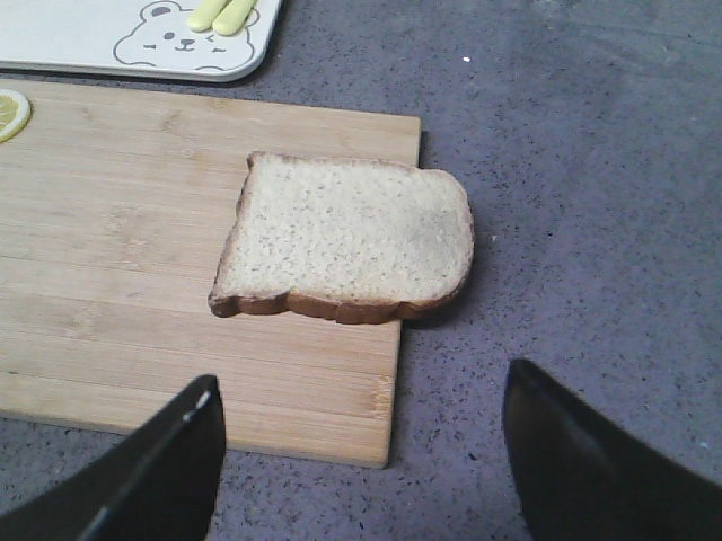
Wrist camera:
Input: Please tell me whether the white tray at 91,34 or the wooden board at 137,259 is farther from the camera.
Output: The white tray is further.
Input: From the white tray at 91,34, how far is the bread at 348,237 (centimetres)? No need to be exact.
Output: Looks like 32 centimetres.
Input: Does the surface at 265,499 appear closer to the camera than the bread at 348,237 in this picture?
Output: Yes.
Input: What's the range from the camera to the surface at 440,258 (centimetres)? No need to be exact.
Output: Close to 30 centimetres.
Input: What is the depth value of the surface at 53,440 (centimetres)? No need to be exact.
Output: I'd estimate 28 centimetres.
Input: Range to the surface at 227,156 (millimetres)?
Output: About 372 millimetres.
